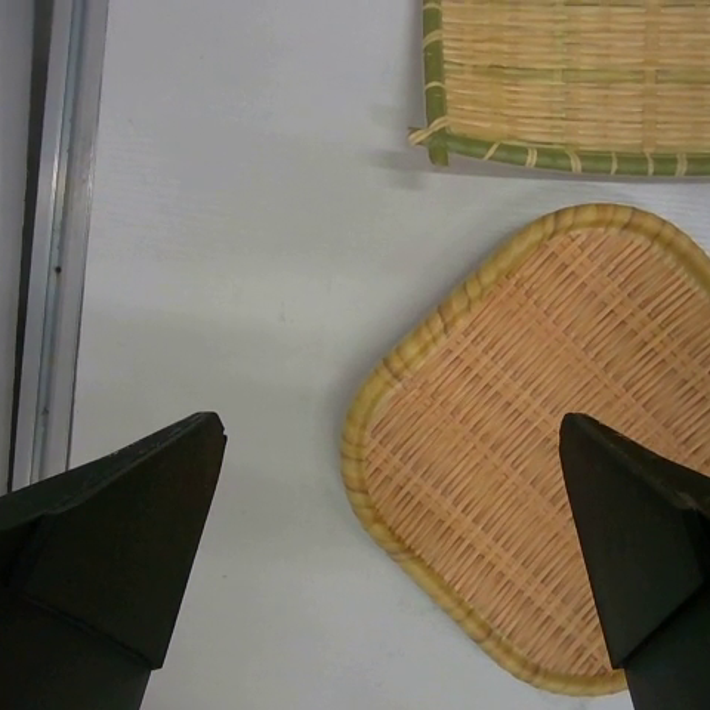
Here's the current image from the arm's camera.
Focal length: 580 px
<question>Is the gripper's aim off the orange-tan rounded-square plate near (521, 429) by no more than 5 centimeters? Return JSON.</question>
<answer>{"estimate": false}</answer>
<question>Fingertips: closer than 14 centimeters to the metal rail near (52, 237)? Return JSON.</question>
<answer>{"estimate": false}</answer>
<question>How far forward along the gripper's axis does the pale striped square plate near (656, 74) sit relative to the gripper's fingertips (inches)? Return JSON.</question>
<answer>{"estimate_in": 7.3}</answer>
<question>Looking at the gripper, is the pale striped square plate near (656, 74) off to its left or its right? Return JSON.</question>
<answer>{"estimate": "right"}</answer>
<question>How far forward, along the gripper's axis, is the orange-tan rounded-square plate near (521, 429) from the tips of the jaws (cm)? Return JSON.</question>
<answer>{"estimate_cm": 6.9}</answer>
